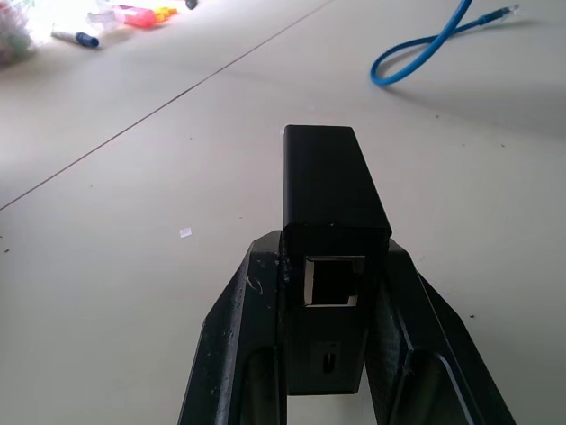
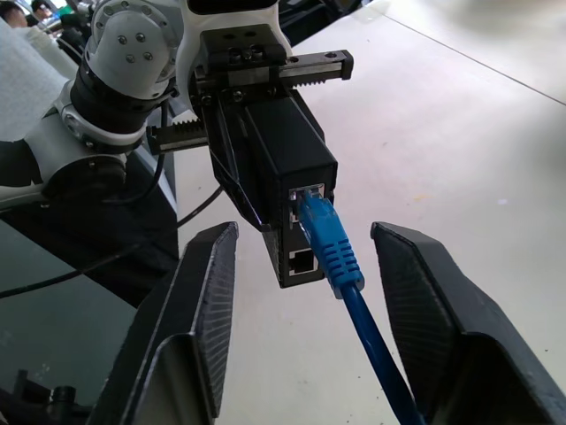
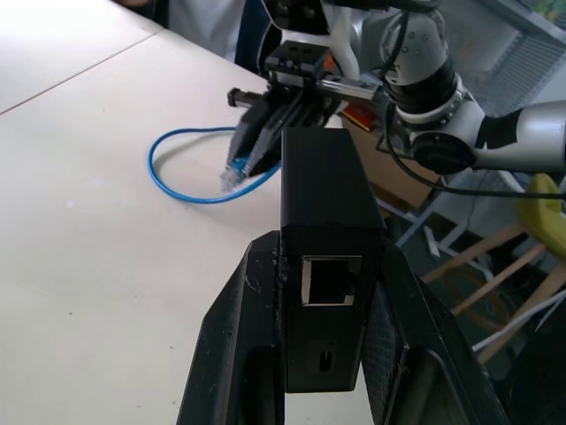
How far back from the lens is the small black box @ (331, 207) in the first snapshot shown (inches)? The small black box @ (331, 207) in the first snapshot shown sits about 2.9 inches away.
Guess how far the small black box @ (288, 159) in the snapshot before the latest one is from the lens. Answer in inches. The small black box @ (288, 159) in the snapshot before the latest one sits about 4.4 inches away.
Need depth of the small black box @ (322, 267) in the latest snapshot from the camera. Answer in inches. About 2.9 inches.
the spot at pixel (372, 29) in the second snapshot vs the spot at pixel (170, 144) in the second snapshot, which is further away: The spot at pixel (372, 29) in the second snapshot is deeper.
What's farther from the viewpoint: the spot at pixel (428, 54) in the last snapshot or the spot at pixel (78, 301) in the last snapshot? The spot at pixel (428, 54) in the last snapshot is further away.
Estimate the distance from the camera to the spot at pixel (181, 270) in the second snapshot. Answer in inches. The spot at pixel (181, 270) in the second snapshot sits about 2.8 inches away.
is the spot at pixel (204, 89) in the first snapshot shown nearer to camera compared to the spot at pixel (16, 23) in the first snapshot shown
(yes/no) yes
